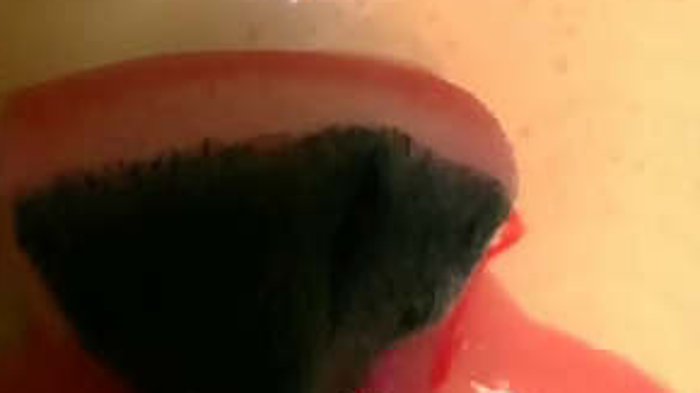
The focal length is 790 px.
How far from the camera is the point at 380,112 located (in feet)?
0.30

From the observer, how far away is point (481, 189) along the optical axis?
98mm

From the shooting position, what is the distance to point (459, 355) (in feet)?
0.34

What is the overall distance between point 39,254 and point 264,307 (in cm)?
2.6

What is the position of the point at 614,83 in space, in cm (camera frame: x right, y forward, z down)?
(3.3, 10.3, -1.4)

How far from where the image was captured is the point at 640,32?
0.10 m

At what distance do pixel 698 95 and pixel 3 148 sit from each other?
0.09 m

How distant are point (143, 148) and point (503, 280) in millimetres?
48

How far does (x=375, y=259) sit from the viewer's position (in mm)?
90

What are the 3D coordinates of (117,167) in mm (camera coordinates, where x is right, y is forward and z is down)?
(-26, 83, -3)

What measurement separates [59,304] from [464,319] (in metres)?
0.05

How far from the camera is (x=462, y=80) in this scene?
9.9 centimetres

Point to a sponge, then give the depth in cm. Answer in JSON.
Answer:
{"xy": [264, 249], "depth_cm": 8.4}

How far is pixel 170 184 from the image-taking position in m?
0.08

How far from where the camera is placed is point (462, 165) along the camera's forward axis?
0.316 ft
